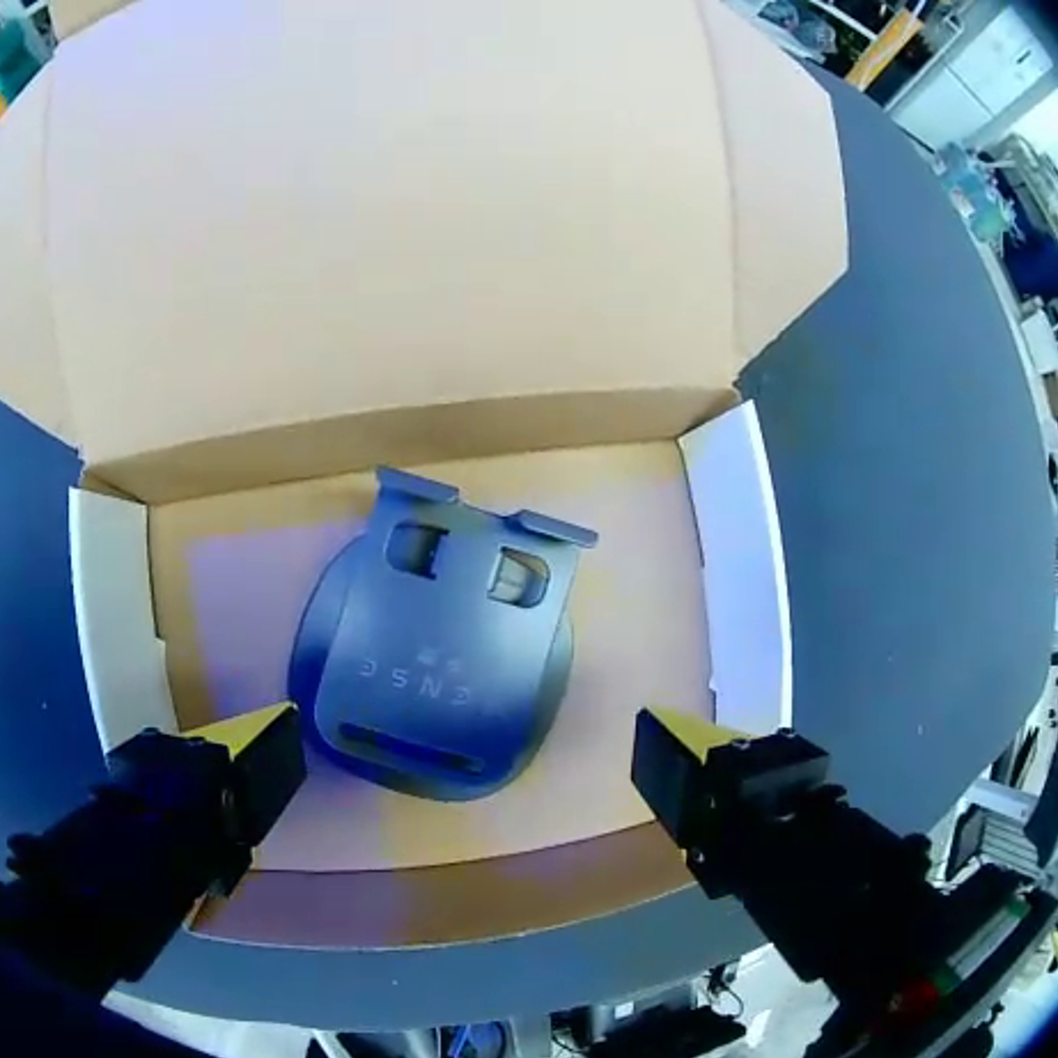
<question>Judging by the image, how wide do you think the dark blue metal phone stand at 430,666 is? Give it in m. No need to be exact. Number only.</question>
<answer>0.08</answer>
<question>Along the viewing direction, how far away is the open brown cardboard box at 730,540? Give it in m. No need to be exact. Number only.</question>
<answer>0.13</answer>
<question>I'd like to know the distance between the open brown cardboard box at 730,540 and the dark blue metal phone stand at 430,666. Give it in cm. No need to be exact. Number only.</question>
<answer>10</answer>
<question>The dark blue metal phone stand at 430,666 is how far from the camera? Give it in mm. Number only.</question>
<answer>122</answer>
